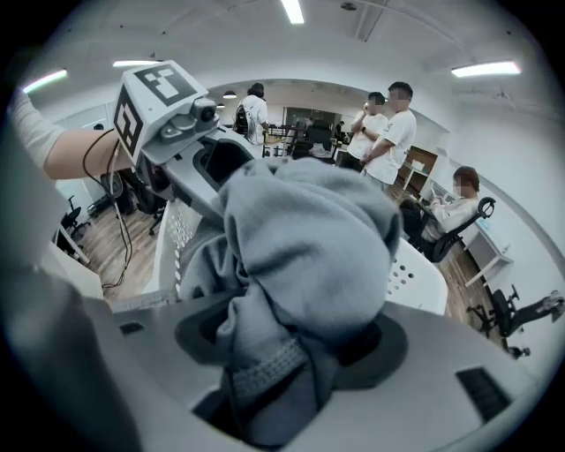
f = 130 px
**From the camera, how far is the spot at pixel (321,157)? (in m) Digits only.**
2.426

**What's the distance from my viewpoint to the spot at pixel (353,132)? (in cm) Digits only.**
146.8

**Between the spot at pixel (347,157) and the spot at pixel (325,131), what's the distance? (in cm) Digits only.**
112.1

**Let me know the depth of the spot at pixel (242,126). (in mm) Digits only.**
1631

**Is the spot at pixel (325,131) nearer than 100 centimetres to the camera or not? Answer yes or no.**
no

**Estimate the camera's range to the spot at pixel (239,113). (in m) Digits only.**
1.496

